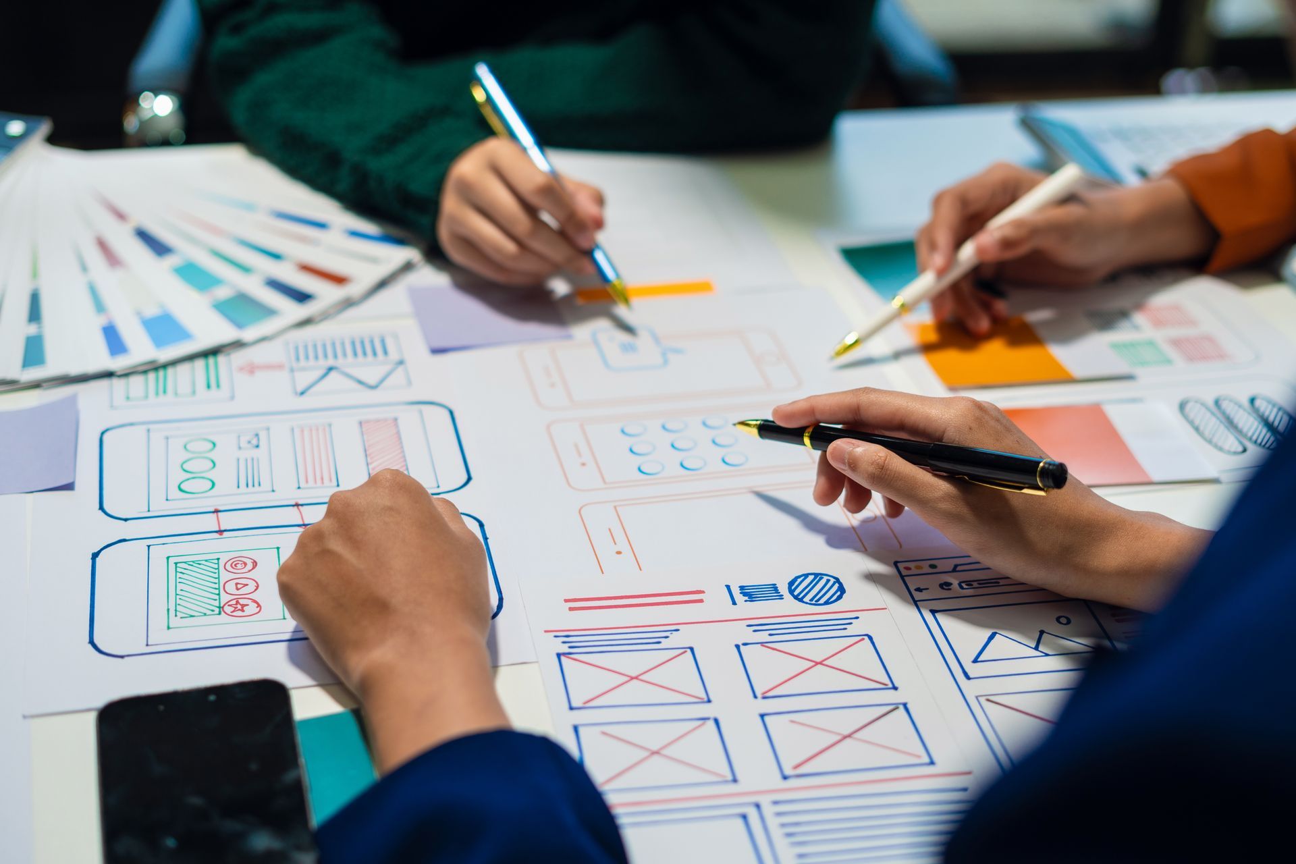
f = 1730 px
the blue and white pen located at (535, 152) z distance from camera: 82.3 cm.
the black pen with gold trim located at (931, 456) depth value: 63.8 cm.
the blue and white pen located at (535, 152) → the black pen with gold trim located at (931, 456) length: 28.2 cm.
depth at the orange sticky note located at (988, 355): 79.8 cm.
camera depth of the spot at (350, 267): 82.5 cm.
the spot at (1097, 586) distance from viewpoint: 63.8 cm.
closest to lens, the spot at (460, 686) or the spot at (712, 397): The spot at (460, 686).
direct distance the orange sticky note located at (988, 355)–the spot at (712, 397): 14.0 cm.
